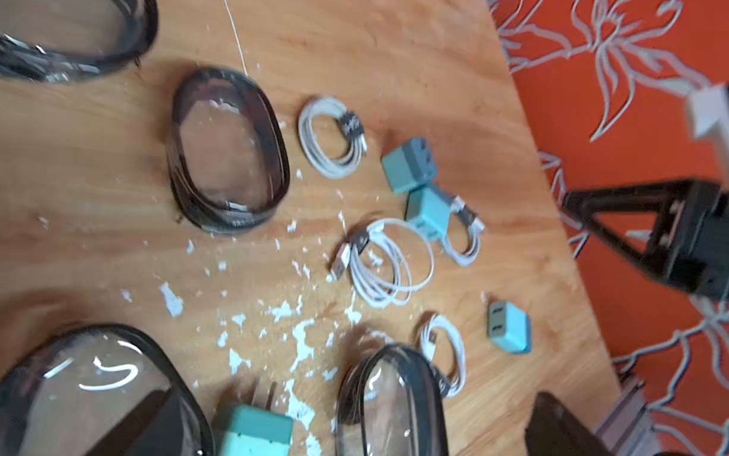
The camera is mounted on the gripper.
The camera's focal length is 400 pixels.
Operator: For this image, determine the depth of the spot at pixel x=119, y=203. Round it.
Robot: About 0.24 m from the camera.
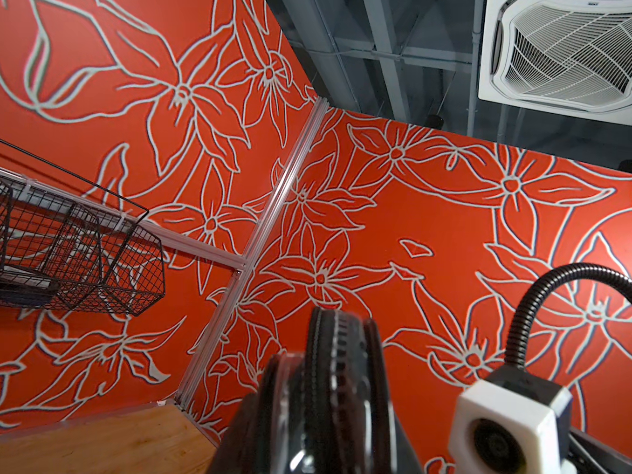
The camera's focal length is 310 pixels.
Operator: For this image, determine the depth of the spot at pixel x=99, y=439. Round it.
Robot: About 0.63 m from the camera.
